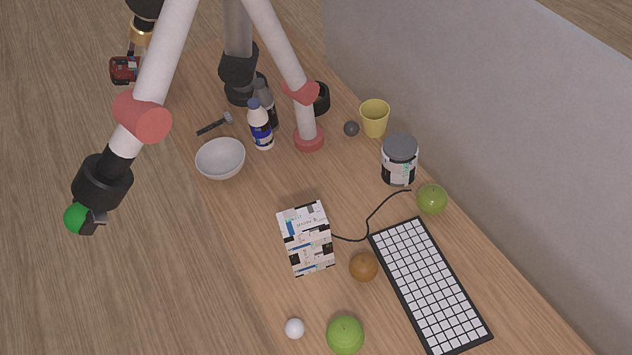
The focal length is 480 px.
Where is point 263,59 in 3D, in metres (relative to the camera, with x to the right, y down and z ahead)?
(-0.164, -0.370, 1.497)

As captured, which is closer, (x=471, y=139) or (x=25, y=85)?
(x=471, y=139)

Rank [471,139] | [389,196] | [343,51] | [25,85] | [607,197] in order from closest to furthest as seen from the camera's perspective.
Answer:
[607,197], [389,196], [471,139], [343,51], [25,85]

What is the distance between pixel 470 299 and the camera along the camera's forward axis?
95.9 centimetres

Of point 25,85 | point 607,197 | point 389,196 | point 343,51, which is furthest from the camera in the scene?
point 25,85

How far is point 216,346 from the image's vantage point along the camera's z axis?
1.59 meters

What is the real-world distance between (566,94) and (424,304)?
48.6 centimetres

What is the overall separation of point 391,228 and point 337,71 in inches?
37.73

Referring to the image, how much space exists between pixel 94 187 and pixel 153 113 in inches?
6.53

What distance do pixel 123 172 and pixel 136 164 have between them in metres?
1.43

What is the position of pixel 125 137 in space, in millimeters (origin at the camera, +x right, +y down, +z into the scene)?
(-285, -60, 716)

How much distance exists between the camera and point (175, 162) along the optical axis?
2.09 meters

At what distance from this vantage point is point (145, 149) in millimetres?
2157

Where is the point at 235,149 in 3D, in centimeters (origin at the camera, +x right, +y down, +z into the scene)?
(-21.1, -7.3, 125.2)

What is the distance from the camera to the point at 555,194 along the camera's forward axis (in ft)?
3.44

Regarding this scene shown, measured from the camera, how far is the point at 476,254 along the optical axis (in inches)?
40.56

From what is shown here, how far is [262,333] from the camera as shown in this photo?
5.240 feet

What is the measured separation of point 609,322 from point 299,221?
0.75 m

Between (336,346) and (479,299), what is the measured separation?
31.2cm

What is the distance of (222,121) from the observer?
1.32 meters

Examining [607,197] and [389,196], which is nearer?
[607,197]

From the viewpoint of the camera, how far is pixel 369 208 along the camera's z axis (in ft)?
3.70

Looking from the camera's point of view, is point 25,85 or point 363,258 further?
point 25,85
